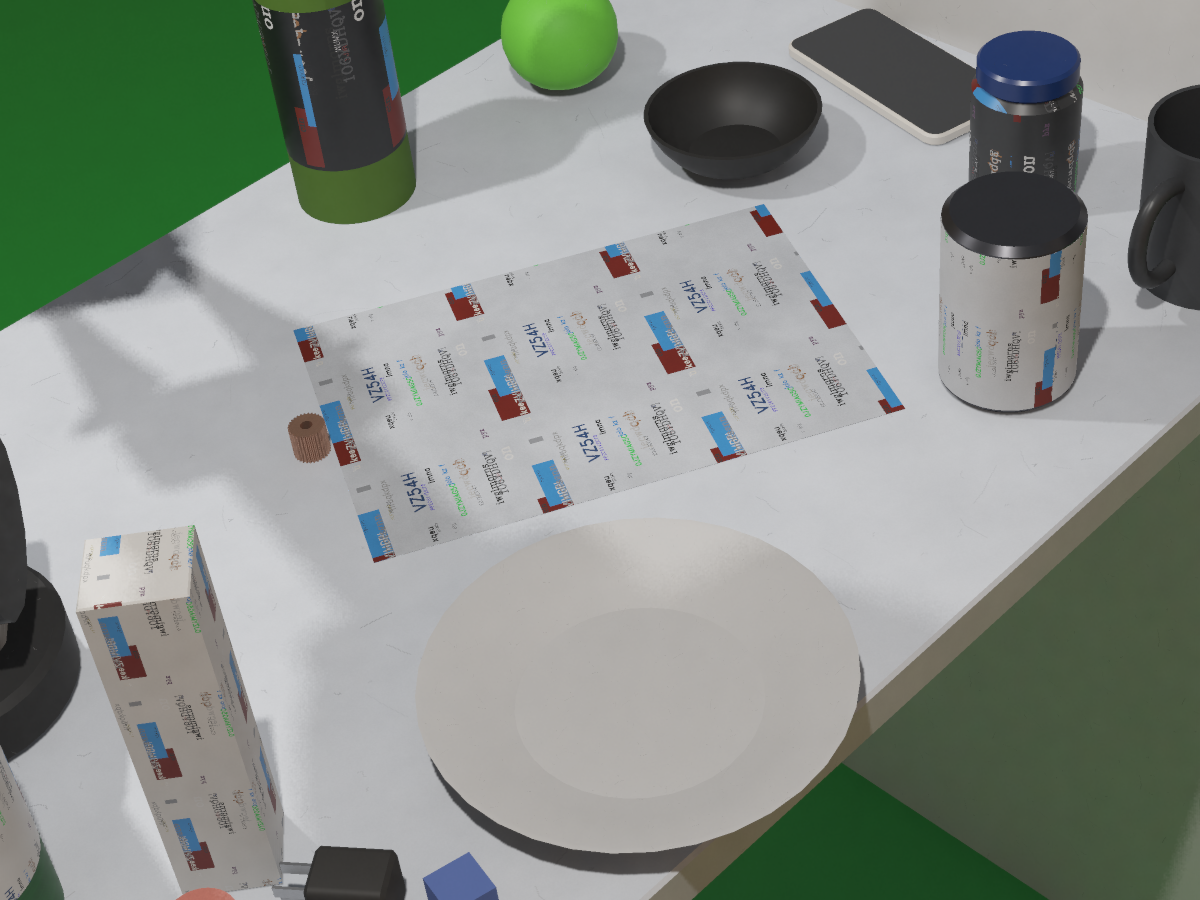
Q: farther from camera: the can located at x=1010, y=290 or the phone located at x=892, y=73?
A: phone
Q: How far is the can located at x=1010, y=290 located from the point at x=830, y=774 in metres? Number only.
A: 1.03
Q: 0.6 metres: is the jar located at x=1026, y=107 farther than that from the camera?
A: yep
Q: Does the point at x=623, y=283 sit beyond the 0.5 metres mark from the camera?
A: yep
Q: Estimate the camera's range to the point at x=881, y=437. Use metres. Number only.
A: 1.10
